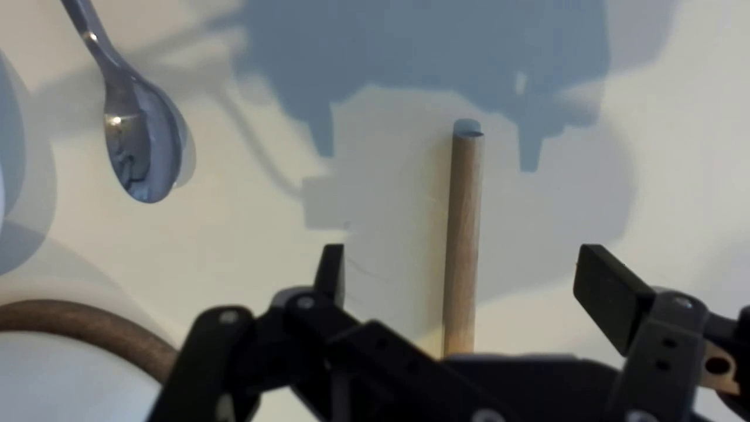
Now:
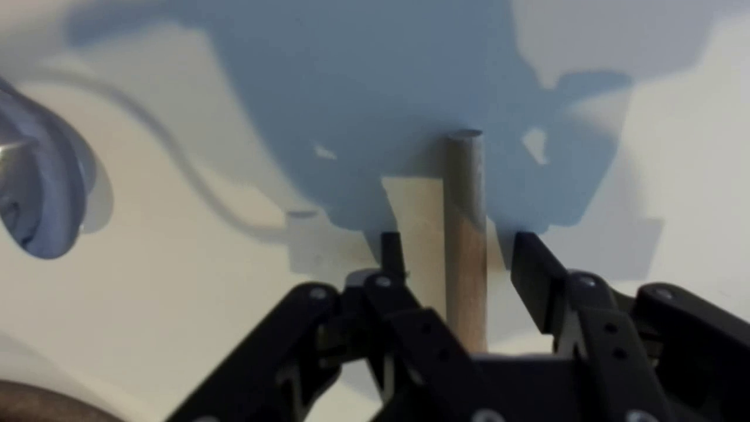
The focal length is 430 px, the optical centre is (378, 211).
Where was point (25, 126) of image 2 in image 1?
[142, 102]
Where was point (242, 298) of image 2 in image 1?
[283, 251]
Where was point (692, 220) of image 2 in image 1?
[645, 214]
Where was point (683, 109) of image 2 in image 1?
[638, 126]
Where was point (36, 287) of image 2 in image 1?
[124, 229]
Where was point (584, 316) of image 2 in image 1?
on the gripper
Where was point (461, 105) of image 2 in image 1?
[467, 110]
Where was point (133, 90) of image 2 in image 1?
[221, 81]
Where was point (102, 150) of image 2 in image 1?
[191, 124]
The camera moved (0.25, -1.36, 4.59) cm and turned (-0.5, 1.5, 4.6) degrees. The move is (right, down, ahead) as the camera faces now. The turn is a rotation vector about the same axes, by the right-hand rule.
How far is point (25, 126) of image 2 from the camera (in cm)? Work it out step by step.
In image 1: (142, 102)
Lens distortion: small
With the camera's turn undone = (142, 102) rotated by (0.5, -1.5, -4.6) degrees = (118, 116)
Disparity in x = 118 - 25 = 93 px
Pixels from centre = 118 - 378 = -260 px
Depth = (focal length * move right - pixels from centre * move ahead) / disparity = (430 * 0.25 - (-260) * 4.59) / 93 = (107.5 - (-1193.4)) / 93 = 1300.9 / 93 = 14.0 cm
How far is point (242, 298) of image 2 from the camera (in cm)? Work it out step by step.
In image 1: (283, 251)
Lens distortion: small
With the camera's turn undone = (283, 251) rotated by (0.5, -1.5, -4.6) degrees = (275, 255)
Disparity in y = 255 - 298 = -43 px
Pixels from centre = 255 - 211 = 44 px
Depth = (focal length * move down - pixels from centre * move ahead) / disparity = (430 * (-1.36) - 44 * 4.59) / (-43) = (-584.8 - 201.96) / (-43) = -786.76 / (-43) = 18.3 cm
